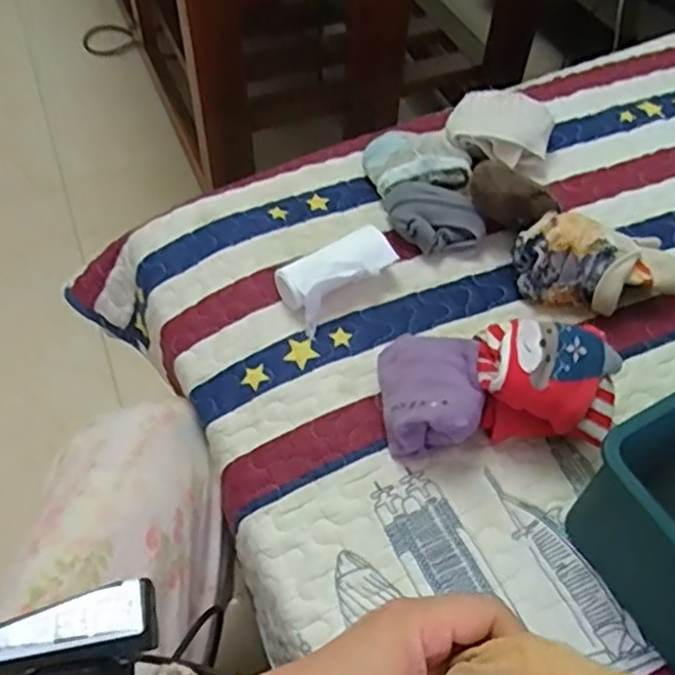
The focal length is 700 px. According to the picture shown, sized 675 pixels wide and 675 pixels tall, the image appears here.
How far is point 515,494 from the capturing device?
45.8cm

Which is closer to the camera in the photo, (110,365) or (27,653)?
(27,653)

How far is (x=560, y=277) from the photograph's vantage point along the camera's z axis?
1.722 feet

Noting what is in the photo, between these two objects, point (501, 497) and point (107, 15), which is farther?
point (107, 15)

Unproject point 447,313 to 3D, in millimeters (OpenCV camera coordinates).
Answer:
(87, -19, 545)

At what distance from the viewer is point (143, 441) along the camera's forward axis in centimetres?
52.9

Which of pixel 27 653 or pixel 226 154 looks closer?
pixel 27 653

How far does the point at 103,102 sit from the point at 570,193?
104.9cm

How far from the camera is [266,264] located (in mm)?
575

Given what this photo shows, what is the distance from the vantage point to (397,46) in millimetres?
1043

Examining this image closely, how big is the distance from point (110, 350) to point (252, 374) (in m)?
0.583

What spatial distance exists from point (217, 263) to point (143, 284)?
0.244ft

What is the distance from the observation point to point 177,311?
0.575m

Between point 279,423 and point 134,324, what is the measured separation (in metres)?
0.225

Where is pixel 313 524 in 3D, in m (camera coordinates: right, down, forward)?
(-0.016, 0.125, 0.463)

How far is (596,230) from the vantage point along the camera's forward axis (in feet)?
1.720

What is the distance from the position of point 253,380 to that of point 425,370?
137mm

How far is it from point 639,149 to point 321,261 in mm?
348

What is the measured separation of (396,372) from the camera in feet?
1.566

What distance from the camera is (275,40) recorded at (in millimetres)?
1272

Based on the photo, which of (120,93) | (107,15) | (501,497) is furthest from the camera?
(107,15)

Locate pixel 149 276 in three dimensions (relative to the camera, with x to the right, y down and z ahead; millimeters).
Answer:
(-162, -53, 599)

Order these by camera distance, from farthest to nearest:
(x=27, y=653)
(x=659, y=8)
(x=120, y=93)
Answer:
1. (x=120, y=93)
2. (x=659, y=8)
3. (x=27, y=653)
